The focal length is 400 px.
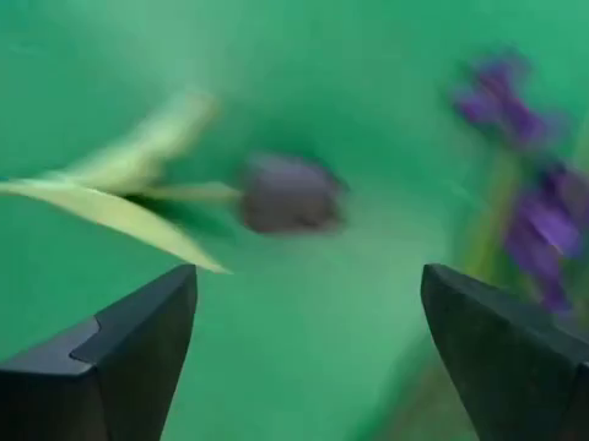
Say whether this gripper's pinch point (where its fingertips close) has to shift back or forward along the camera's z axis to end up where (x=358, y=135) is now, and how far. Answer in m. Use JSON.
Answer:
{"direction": "forward", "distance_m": 0.069}

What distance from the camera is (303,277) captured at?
0.654 feet

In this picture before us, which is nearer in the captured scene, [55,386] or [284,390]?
[55,386]

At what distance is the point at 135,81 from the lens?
0.18 metres

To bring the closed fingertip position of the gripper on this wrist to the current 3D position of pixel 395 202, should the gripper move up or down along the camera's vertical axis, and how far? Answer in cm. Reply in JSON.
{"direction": "up", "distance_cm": 2.6}

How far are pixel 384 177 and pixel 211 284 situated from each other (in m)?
0.10

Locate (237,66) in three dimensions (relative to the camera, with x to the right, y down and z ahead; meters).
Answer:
(-0.025, -0.068, 0.173)

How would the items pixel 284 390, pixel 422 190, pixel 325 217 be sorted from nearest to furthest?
pixel 325 217 → pixel 422 190 → pixel 284 390

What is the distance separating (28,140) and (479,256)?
0.733 ft

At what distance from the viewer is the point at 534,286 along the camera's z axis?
19.2cm

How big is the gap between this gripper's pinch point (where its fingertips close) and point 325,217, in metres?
0.05

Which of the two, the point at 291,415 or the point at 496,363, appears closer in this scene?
the point at 496,363

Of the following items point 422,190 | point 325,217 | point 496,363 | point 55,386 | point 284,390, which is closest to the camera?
point 55,386

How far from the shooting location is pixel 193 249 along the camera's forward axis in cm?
17.9

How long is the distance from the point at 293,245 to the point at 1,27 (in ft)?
0.54

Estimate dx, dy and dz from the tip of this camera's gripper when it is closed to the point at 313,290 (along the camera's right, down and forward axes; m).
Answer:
(0.002, 0.018, 0.092)

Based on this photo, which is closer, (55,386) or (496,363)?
(55,386)

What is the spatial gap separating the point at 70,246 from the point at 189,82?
4.11 inches

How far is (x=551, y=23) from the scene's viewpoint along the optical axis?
16.3cm

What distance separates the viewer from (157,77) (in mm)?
175

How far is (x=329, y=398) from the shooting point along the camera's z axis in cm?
21.9

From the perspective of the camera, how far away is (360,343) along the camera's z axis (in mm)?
208

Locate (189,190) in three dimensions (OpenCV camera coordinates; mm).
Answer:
(-51, -14, 189)

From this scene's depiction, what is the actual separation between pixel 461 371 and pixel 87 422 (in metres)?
0.07

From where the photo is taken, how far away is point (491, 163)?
180mm

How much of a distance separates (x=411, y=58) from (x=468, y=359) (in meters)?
0.13

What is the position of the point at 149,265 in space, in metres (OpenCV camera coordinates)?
(-0.074, 0.023, 0.201)
